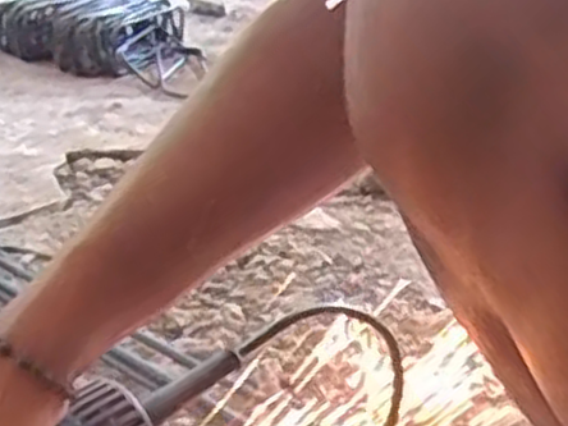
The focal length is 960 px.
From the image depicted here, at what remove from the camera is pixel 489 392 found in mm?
793

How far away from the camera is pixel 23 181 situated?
1.030m

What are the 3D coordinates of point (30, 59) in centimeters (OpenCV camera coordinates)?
(-35.9, -21.7, 132.1)

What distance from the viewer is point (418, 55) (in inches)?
11.14

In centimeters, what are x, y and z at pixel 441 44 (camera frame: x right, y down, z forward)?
(4.4, -4.8, 27.5)

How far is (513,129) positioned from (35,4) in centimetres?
125.1

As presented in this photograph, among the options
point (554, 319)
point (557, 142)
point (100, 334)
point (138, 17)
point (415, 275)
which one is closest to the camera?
point (557, 142)

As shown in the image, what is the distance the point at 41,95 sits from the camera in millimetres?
1255

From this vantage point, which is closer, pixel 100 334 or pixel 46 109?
pixel 100 334

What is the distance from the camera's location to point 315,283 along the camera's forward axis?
0.944 m

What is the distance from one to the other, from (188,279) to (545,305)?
0.560 ft

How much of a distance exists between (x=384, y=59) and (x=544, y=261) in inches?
3.06

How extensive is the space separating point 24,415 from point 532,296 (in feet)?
0.647

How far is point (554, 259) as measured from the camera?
0.982 feet

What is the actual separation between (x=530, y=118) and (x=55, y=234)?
746 millimetres

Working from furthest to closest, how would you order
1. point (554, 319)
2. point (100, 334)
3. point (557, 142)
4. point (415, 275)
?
point (415, 275) → point (100, 334) → point (554, 319) → point (557, 142)

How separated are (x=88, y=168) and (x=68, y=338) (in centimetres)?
72.2

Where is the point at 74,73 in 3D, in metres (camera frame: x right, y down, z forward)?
(-0.291, -0.194, 1.309)

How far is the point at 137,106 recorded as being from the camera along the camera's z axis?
126.0cm

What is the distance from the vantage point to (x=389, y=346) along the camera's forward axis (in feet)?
1.930

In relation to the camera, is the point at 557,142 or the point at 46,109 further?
the point at 46,109

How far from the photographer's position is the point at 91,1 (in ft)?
4.646

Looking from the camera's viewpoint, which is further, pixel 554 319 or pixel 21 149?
pixel 21 149
